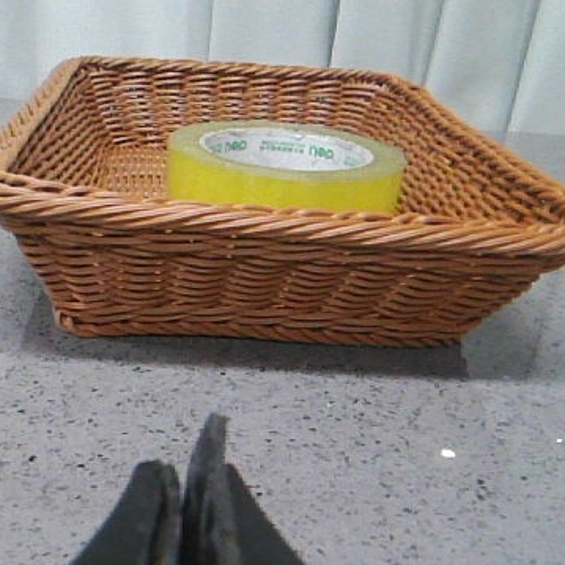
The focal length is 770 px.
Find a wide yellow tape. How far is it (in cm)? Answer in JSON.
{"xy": [361, 172], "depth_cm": 32.9}
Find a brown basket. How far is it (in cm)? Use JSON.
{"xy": [126, 258], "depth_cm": 27.7}
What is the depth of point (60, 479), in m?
0.232
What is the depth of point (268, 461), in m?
0.248
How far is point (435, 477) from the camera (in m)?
0.246
